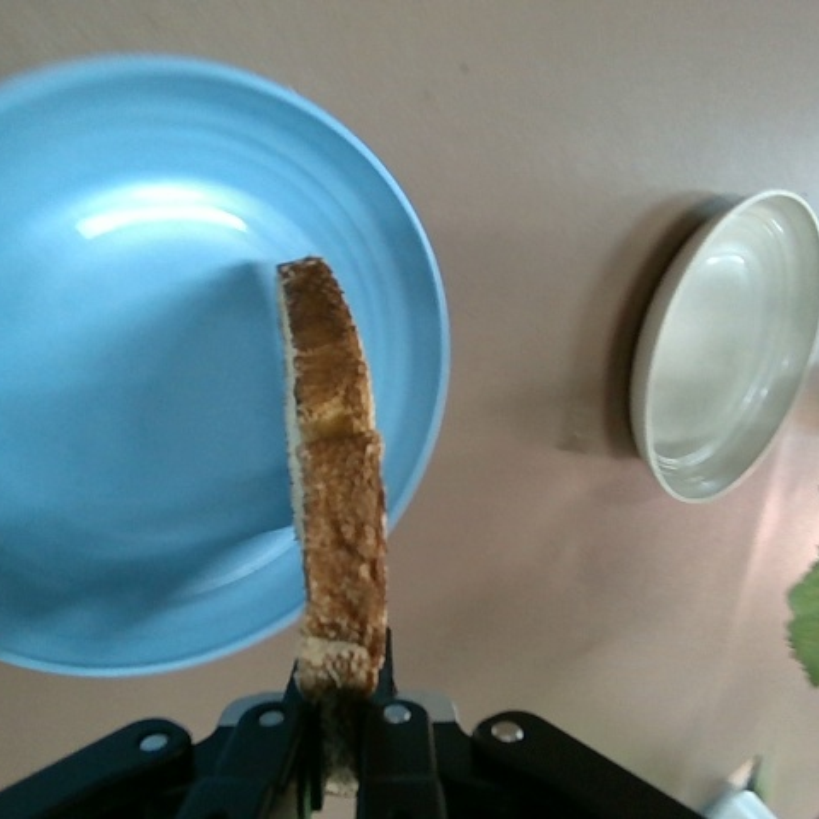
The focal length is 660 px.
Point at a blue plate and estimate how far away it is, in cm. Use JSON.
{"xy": [65, 495], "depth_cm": 21.4}
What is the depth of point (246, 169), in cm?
21.3
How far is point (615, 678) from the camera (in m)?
0.501
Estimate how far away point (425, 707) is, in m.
0.127
